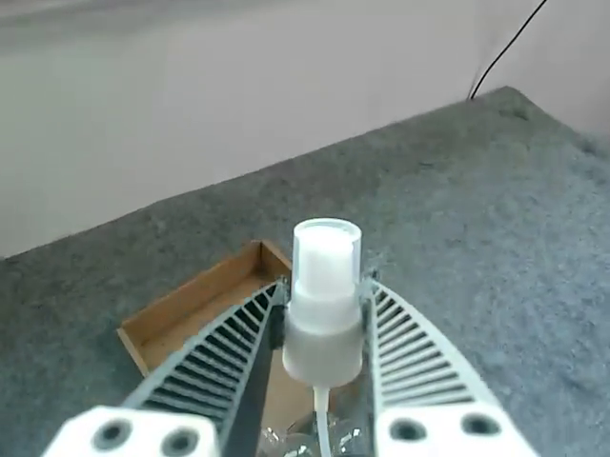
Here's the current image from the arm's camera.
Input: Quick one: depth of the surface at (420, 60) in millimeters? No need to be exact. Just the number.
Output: 566
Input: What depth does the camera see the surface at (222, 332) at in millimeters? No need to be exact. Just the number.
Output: 110
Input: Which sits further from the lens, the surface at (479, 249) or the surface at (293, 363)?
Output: surface at (479, 249)
